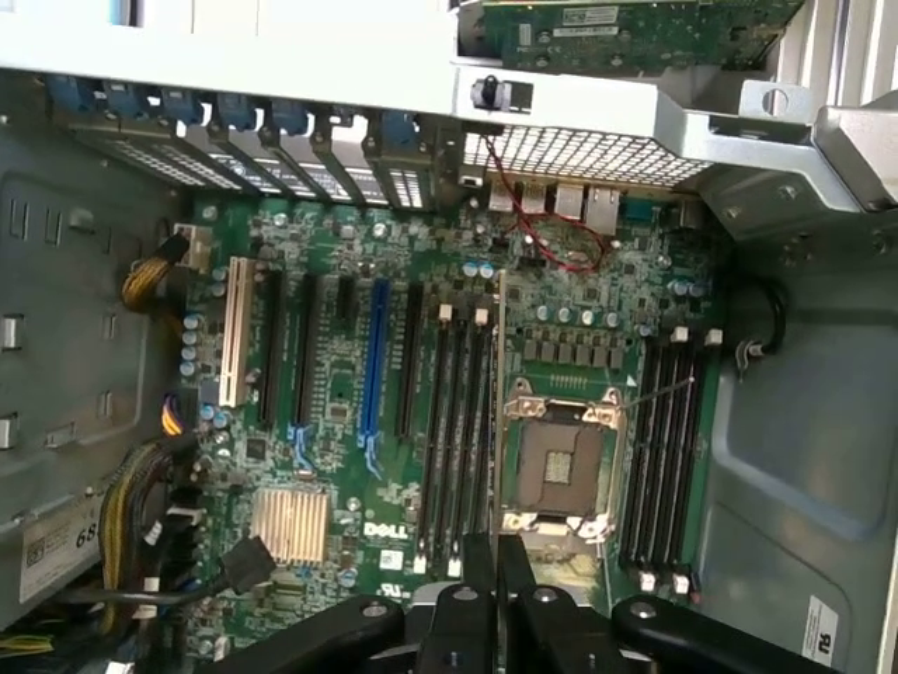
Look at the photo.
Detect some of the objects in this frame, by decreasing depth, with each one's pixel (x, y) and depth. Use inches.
1. black RAM slot: [630, 530], 13.3 in
2. black RAM slot: [669, 483], 13.2 in
3. black RAM slot: [460, 496], 13.1 in
4. black RAM slot: [692, 428], 13.1 in
5. black RAM slot: [661, 426], 13.1 in
6. black RAM slot: [484, 431], 13.1 in
7. black RAM slot: [444, 503], 13.1 in
8. black RAM slot: [441, 355], 12.9 in
9. gold heatsink: [293, 525], 12.9 in
10. thin red wire: [522, 221], 12.8 in
11. green circuit board: [383, 343], 12.8 in
12. black RAM slot: [414, 309], 12.7 in
13. blue expansion slot: [368, 433], 12.6 in
14. black RAM slot: [310, 294], 12.6 in
15. black RAM slot: [275, 299], 12.5 in
16. white expansion slot: [240, 280], 12.3 in
17. green circuit board: [627, 38], 11.0 in
18. black yellow cable bundle: [138, 294], 10.3 in
19. black yellow cable bundle: [121, 517], 9.9 in

